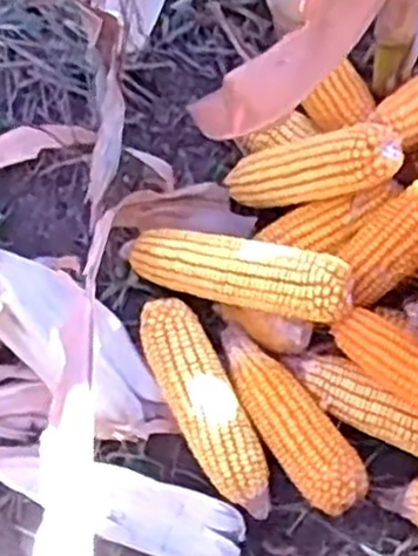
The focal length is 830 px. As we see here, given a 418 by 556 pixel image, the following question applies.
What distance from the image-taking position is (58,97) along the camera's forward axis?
717mm

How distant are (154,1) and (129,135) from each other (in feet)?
0.49

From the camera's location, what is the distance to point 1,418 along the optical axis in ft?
2.16

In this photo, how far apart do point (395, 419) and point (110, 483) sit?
212 mm

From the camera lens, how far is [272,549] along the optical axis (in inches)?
24.36

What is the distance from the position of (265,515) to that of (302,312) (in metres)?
0.15

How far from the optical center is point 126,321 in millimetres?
660

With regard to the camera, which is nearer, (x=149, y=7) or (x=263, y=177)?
(x=263, y=177)

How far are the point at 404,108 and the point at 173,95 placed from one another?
0.21 metres

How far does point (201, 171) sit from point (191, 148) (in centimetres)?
2.5

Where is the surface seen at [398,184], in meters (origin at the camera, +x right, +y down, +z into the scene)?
(0.149, -0.073, 0.665)

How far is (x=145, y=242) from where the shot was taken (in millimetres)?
643

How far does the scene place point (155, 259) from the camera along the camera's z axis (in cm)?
63.2

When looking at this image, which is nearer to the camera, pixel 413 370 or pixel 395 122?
pixel 413 370

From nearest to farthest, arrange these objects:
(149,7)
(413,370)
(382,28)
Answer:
(413,370), (382,28), (149,7)

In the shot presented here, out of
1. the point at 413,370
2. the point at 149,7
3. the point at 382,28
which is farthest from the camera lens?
the point at 149,7

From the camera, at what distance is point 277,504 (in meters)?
0.62

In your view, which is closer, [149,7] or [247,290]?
[247,290]

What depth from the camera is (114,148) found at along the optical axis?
62.9 cm

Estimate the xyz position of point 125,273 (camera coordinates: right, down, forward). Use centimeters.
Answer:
(-6.7, -0.3, 65.6)

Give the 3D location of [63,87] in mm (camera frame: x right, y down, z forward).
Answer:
(-126, -164, 716)

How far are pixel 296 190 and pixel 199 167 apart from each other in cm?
11.0

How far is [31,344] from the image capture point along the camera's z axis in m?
0.63
